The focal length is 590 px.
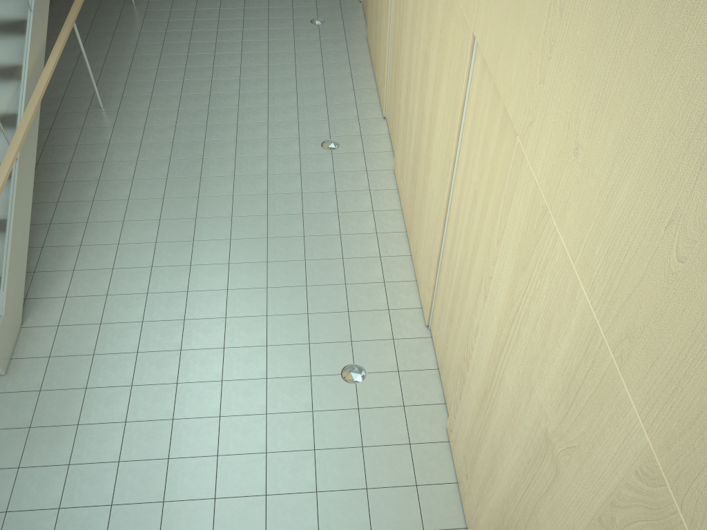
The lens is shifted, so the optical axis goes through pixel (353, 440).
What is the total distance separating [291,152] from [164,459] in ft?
12.2

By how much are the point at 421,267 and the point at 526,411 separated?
2509 mm

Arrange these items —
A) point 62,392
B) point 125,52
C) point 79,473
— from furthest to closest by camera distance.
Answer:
1. point 125,52
2. point 62,392
3. point 79,473

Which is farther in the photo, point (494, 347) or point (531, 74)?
point (494, 347)

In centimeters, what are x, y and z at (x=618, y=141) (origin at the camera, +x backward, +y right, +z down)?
(-160, 72, -82)

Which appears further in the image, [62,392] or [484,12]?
[62,392]

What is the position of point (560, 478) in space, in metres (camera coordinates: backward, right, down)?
(-2.13, 0.75, 0.14)

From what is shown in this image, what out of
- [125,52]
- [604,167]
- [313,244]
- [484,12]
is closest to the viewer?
[604,167]

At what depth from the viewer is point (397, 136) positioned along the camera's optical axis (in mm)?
5432

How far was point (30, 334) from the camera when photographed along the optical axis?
4503 millimetres

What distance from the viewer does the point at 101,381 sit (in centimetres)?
425

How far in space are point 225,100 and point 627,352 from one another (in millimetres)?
6399

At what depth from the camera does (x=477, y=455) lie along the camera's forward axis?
10.7ft

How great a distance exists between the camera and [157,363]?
171 inches

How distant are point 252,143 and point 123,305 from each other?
2.50 meters

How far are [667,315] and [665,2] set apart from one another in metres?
0.72

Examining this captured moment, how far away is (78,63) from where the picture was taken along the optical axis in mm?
6933

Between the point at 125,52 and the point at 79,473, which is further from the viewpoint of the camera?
the point at 125,52

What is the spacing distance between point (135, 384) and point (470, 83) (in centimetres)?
288

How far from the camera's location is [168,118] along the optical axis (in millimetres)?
6274

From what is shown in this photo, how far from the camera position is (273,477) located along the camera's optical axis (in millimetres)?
3816

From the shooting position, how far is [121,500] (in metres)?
3.71

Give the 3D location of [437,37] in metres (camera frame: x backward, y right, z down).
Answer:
(-3.62, 0.52, -2.49)
